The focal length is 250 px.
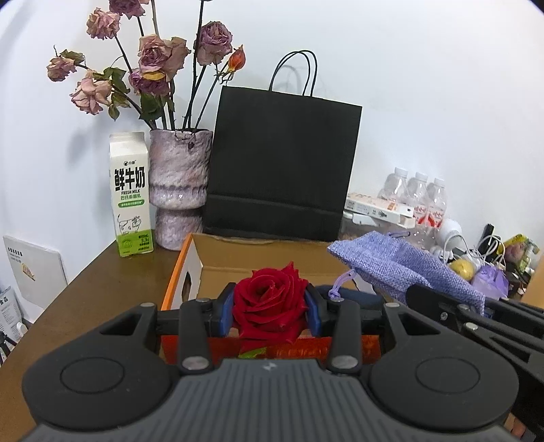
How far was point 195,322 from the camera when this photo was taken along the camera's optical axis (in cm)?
8.2

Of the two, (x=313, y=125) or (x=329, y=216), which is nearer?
(x=313, y=125)

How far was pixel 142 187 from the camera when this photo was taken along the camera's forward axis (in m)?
0.419

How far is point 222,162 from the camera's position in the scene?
1.425 ft

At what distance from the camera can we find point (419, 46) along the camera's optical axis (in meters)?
0.423

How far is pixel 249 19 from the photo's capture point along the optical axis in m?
0.419

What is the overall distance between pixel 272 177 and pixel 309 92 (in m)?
0.222

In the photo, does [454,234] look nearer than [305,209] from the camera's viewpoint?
No

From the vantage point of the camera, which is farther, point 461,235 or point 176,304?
point 461,235

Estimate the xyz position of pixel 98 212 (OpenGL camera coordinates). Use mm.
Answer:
(-475, 39, -584)

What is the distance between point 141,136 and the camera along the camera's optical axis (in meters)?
0.410

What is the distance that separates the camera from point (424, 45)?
0.419 metres

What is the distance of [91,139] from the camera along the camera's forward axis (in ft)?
1.677

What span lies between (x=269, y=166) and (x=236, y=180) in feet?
0.209

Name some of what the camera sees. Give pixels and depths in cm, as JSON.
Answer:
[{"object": "black paper bag", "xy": [282, 163], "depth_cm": 43.6}, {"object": "pouch", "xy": [401, 269], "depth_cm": 15.6}, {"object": "milk carton", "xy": [131, 194], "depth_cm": 40.9}, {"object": "orange cardboard box", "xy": [184, 269], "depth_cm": 33.4}]

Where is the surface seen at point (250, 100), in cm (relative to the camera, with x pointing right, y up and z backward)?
(-3.6, 21.8, -40.1)

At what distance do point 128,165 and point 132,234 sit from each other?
0.132 meters

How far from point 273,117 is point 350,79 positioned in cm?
22.7
